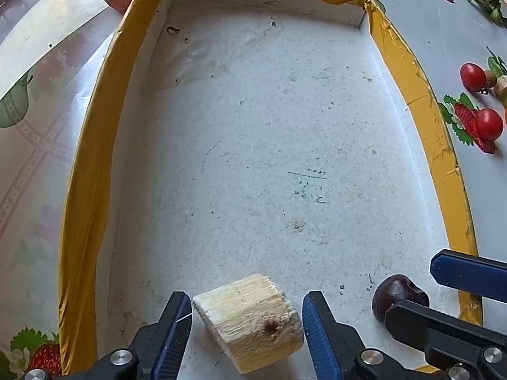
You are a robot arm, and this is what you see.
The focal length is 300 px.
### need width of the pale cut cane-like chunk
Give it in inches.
1.1 inches.

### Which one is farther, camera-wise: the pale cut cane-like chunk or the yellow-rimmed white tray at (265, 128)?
The yellow-rimmed white tray.

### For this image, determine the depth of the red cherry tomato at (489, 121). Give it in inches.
7.8 inches.

